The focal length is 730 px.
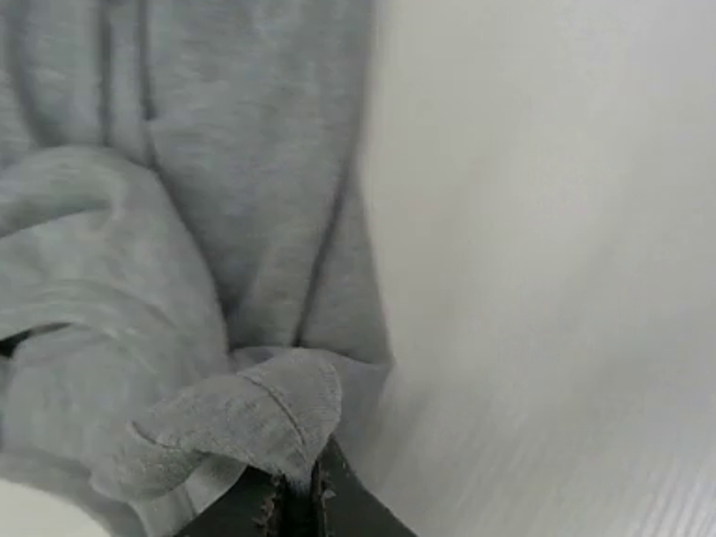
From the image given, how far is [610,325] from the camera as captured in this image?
10.29 inches

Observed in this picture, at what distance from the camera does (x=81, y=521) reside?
291 mm

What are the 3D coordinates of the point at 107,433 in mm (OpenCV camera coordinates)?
(-86, 57, 243)

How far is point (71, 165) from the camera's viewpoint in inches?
10.28

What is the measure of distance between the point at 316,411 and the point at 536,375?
154 millimetres

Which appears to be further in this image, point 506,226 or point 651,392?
point 506,226

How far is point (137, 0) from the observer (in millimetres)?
291

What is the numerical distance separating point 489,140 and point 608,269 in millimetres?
65

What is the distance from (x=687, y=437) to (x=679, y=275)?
0.183 feet

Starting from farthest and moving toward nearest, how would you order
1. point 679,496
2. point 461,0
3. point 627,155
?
1. point 461,0
2. point 627,155
3. point 679,496

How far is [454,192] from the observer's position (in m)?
0.282

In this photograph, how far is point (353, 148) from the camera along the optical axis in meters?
0.294

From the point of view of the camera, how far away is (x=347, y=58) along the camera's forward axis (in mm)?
292

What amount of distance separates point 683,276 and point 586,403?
0.180ft

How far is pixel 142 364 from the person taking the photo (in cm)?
23.8

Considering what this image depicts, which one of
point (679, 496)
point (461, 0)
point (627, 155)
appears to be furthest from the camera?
point (461, 0)

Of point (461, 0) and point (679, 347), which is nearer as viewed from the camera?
point (679, 347)

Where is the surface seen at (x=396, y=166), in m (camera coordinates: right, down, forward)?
(0.014, -0.039, 0.289)

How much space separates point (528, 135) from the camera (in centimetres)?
28.0

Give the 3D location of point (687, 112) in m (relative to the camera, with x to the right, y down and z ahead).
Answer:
(0.116, -0.054, 0.269)

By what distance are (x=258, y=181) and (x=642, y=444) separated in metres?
0.168

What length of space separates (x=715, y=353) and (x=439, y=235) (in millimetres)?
104

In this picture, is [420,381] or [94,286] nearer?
[94,286]
